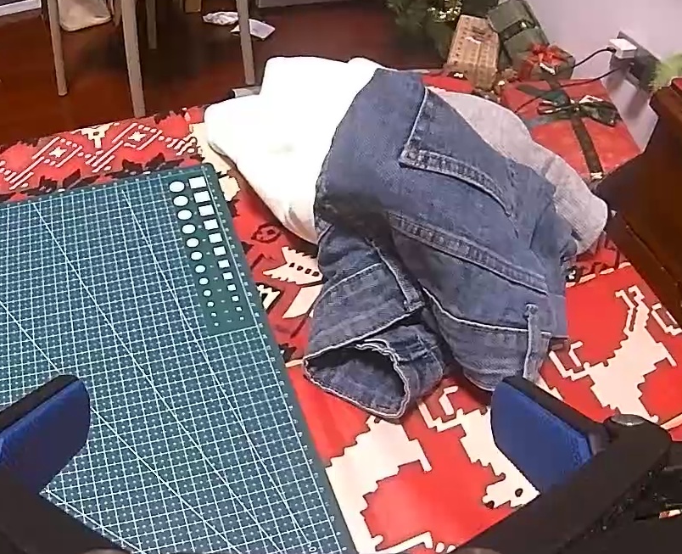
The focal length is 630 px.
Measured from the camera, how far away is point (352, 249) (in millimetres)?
439

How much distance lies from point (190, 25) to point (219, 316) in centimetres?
151.8

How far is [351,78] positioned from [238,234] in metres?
0.151

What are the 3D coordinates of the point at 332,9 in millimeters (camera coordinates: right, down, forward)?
(-19, -814, 1813)

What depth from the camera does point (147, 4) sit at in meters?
1.530

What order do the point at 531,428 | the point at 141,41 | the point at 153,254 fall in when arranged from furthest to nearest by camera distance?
the point at 141,41, the point at 153,254, the point at 531,428

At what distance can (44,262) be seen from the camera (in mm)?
456

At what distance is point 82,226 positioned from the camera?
48.5 cm

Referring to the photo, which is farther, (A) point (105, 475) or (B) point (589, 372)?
(B) point (589, 372)

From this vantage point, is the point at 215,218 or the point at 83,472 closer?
the point at 83,472

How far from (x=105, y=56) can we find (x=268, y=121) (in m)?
1.339

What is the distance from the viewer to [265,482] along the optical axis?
36.1 cm

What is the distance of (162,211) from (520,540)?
474 millimetres

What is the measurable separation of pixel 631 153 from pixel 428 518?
94.8 centimetres

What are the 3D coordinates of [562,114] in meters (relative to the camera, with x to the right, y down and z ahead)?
(0.436, -0.310, 1.151)

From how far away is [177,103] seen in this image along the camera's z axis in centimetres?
144.5

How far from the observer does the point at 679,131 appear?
74.5 centimetres

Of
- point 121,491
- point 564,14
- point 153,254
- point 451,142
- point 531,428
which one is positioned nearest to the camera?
point 531,428

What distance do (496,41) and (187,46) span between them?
84.0 centimetres

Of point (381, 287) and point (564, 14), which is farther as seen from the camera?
point (564, 14)

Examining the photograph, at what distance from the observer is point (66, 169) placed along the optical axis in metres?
0.533

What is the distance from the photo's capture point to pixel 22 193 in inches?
19.97

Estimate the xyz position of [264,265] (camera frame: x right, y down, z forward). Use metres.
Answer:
(-0.058, -0.009, 0.476)
